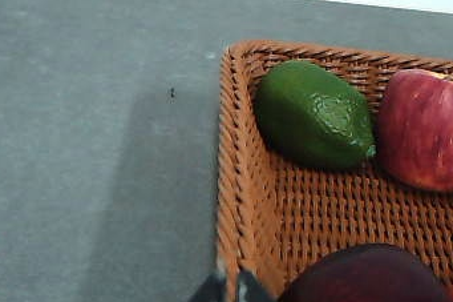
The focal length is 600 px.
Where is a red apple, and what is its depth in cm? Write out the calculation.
Position in the image: (439, 123)
Opposite edges: (429, 190), (447, 77)
Span in pixels = √((447 - 429)² + (190 - 77)²) = 114 px
Physical span ≈ 6.5 cm
Distance from the camera = focal length × physical span / span in pixels = 600 × 6.5 / 114 = 34.2 cm
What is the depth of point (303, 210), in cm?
34.0
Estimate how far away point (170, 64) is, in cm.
52.0
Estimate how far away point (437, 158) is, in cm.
33.7
